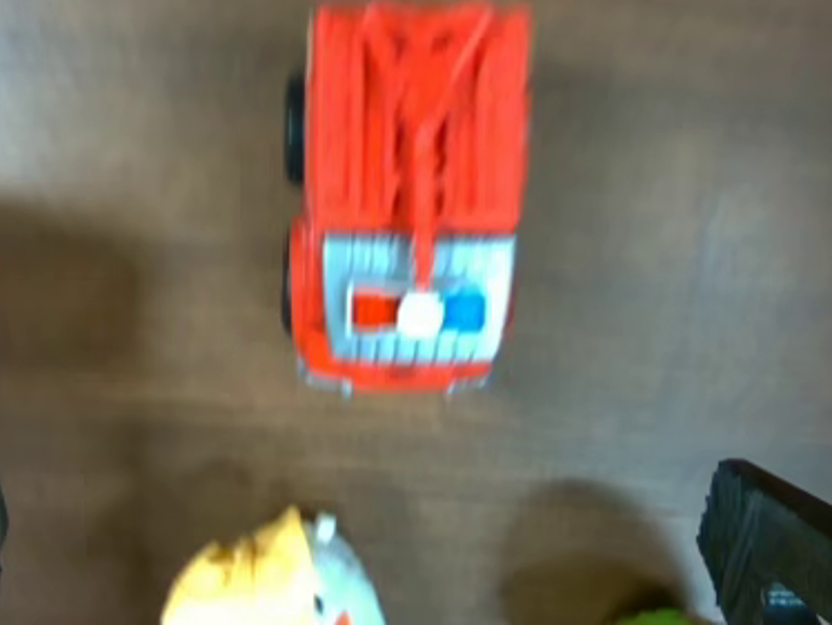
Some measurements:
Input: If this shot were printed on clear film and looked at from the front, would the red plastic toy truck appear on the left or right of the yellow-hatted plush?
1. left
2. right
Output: 2. right
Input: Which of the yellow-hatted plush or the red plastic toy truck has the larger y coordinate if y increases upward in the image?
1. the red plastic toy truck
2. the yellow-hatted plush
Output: 1. the red plastic toy truck
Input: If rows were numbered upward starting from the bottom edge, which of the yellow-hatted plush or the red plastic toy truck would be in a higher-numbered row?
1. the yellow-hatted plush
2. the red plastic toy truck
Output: 2. the red plastic toy truck
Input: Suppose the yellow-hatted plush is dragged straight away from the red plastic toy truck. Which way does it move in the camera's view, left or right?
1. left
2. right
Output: 1. left
